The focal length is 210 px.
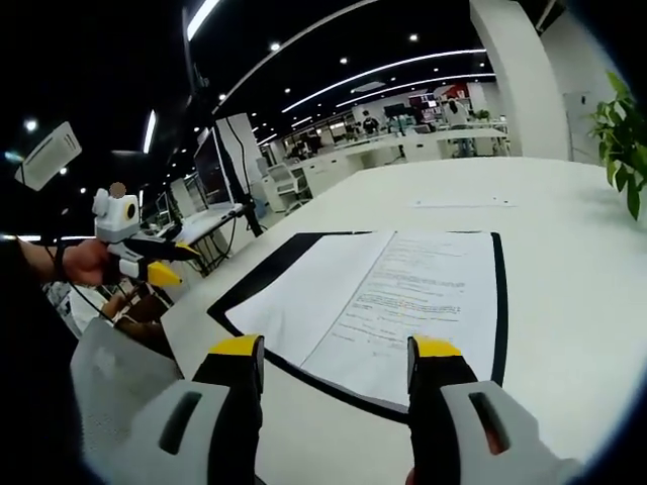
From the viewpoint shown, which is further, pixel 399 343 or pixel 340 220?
pixel 340 220

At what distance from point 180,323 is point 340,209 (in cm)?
54.8

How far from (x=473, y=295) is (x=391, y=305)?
102 millimetres

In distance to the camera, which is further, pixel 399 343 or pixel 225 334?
pixel 225 334

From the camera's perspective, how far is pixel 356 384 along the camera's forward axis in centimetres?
16.7

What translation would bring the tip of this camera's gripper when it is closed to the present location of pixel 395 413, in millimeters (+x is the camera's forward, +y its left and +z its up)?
(13, -52, -84)

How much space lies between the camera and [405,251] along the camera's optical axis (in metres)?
0.332

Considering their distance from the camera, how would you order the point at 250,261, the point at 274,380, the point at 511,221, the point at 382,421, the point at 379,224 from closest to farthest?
1. the point at 382,421
2. the point at 274,380
3. the point at 511,221
4. the point at 379,224
5. the point at 250,261

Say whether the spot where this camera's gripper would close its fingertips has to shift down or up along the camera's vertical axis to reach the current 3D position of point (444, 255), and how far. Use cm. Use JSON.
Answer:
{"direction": "up", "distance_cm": 5.0}

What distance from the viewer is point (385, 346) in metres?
0.197

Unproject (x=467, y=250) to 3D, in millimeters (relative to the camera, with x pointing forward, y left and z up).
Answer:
(279, -207, -4)

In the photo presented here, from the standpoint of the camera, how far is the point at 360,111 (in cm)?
509.0

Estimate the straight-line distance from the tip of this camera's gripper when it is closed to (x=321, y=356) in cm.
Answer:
10.4

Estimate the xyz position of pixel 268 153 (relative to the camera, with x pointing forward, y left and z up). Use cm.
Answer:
(507.9, 166.6, 249.1)

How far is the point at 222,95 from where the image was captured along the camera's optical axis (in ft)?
9.523

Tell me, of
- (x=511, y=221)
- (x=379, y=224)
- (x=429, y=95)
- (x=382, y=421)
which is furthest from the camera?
(x=429, y=95)

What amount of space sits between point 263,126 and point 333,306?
5883mm

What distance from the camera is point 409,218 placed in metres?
0.451

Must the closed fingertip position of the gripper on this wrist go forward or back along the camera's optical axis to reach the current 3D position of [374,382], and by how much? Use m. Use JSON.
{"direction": "forward", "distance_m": 0.037}

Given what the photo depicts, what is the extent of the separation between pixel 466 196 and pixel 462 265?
0.978 feet

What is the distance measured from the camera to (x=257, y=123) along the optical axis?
471.7 cm

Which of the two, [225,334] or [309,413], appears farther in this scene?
[225,334]

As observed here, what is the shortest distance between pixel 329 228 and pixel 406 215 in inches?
7.77

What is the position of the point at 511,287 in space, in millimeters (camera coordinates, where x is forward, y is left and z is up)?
(196, -227, -51)

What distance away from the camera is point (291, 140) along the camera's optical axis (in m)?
5.154

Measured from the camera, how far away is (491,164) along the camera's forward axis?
0.633 metres

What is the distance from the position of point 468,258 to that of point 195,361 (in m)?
0.454
